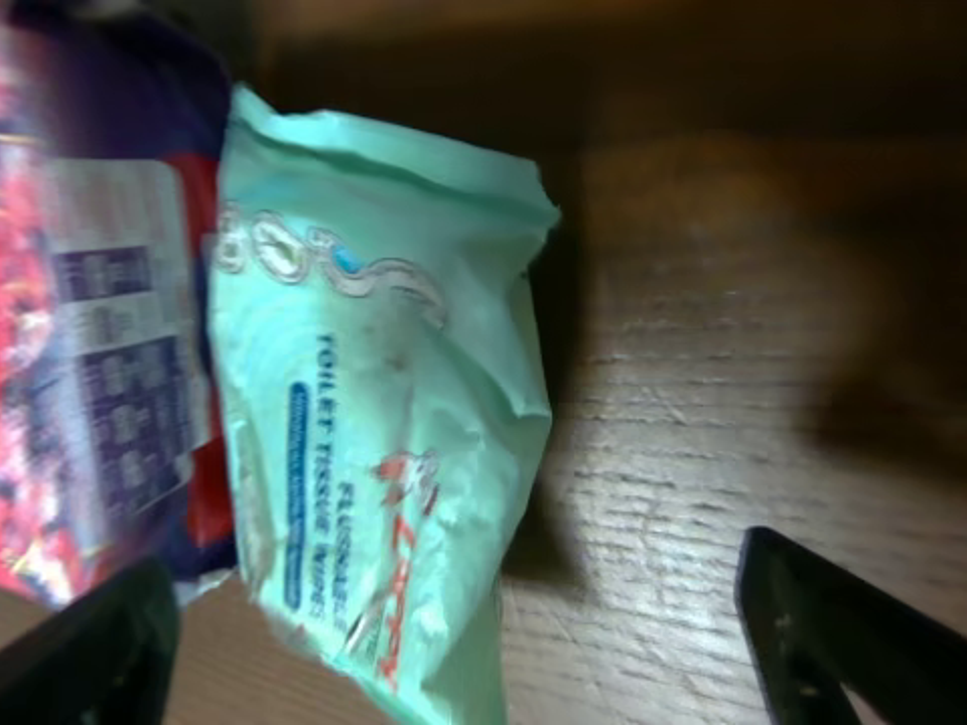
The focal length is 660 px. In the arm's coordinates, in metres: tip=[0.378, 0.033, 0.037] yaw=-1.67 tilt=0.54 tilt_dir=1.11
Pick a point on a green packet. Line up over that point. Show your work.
Green packet: pixel (389, 220)
Spot straight below the gripper: (497, 538)
Gap right in the picture ≈ -0.020 m
Gap up in the picture ≈ 0.053 m
Picture right, in the arm's axes = (cos(yaw), sin(yaw)) = (cos(-1.67), sin(-1.67)) = (-0.099, -0.995)
Picture up, in the arm's axes = (-sin(yaw), cos(yaw)) = (0.995, -0.099)
Move = gap right × picture right + gap up × picture up = -0.020 × (-0.099, -0.995) + 0.053 × (0.995, -0.099) = (0.055, 0.015) m
Target = tip + move = (0.378, 0.033) + (0.055, 0.015) = (0.433, 0.048) m
Distance to move = √(0.055² + 0.015²) = 0.057 m
Already lined up (within 0.02 m)? 0.057 ≥ 0.02, so no
